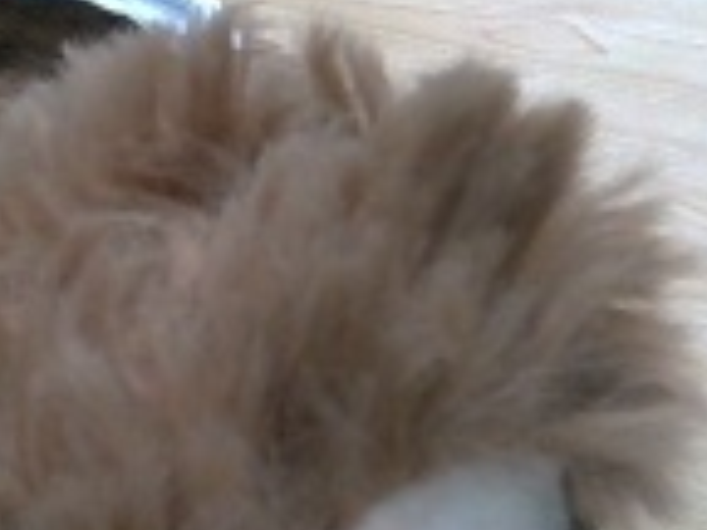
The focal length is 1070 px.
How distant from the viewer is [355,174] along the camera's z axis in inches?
3.25

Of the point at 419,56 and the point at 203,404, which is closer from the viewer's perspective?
the point at 203,404

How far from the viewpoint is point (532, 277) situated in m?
0.08

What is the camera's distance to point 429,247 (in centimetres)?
8.2

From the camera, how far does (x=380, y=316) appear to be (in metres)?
0.08

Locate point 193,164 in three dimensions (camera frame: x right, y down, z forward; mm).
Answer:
(-13, -8, 83)

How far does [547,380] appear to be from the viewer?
0.263 ft

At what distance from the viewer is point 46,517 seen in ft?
0.22

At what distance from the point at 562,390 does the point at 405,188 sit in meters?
0.02

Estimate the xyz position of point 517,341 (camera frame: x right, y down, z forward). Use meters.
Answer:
(0.011, 0.006, 0.080)

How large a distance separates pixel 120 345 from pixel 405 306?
0.79 inches

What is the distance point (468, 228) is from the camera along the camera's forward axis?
84 millimetres

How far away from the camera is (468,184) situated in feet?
0.28

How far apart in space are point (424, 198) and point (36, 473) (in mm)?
35

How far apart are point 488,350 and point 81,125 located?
3.5 cm

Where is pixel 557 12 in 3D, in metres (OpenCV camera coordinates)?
(0.051, -0.066, 0.304)

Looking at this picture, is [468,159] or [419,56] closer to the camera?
[468,159]

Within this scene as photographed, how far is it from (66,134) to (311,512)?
35mm

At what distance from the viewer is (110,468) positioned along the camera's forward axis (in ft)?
0.22
